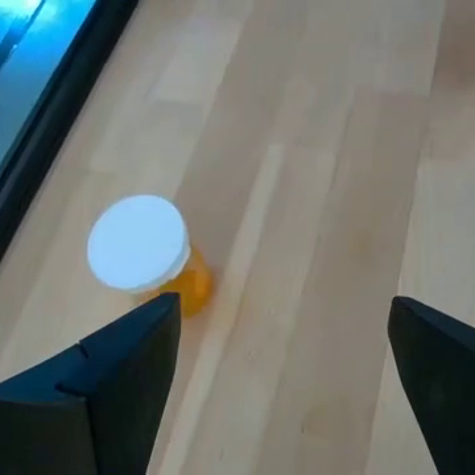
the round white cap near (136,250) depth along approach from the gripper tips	7.9 cm
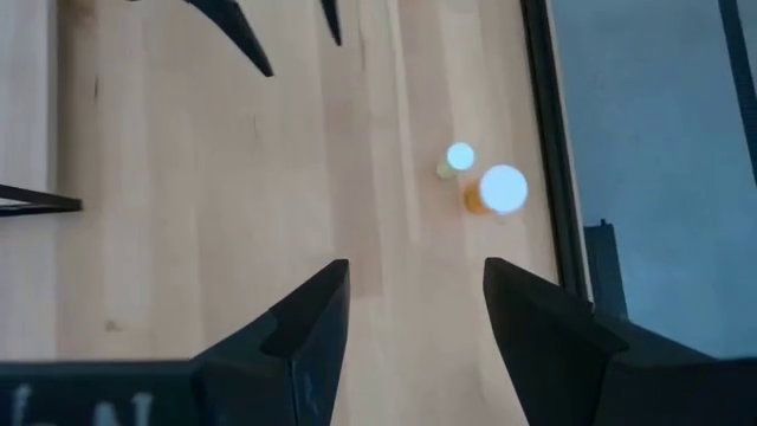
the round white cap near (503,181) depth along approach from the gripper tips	25.4 cm
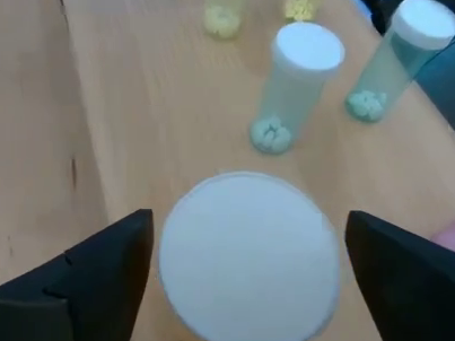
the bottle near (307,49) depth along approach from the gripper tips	4.7 cm
